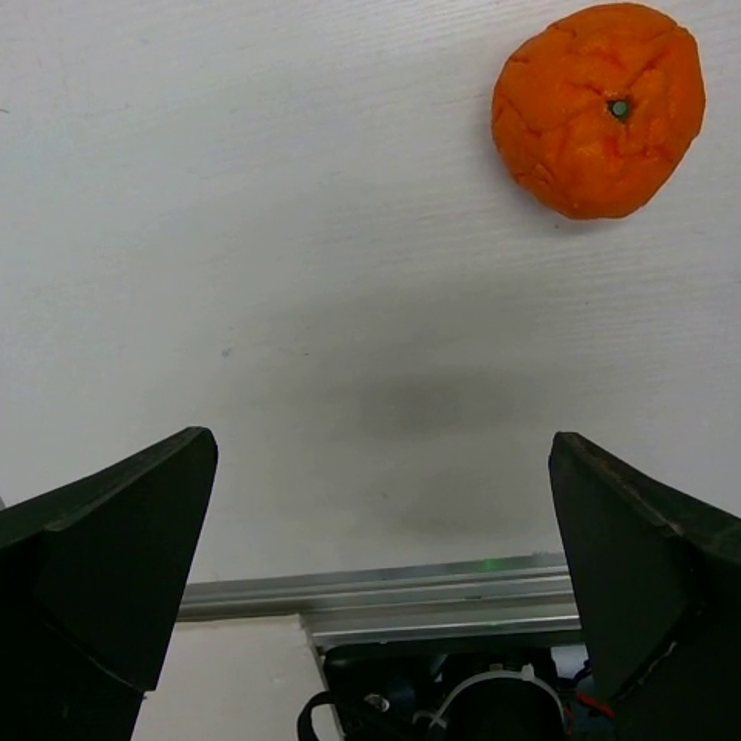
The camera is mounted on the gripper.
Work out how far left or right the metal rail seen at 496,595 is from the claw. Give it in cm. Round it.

right by 6

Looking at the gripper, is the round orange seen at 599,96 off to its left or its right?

right

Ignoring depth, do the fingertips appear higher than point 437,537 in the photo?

yes

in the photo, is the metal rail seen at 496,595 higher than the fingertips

no

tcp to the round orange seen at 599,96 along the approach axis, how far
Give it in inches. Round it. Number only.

3

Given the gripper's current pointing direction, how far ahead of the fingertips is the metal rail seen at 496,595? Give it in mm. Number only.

35

